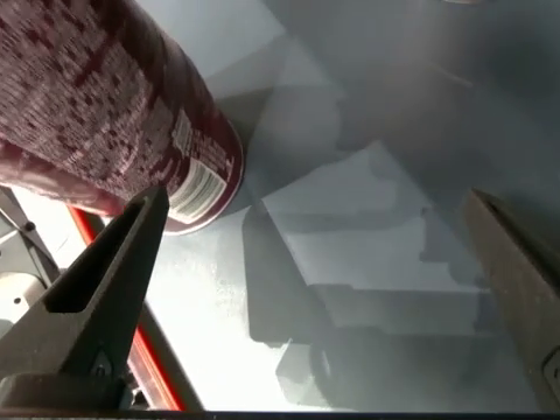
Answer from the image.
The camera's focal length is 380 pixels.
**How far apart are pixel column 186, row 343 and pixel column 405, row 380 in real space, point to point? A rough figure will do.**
4 inches.

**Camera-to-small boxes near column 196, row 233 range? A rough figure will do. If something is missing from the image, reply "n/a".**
n/a

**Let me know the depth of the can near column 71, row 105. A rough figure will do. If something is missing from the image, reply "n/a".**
4 inches.

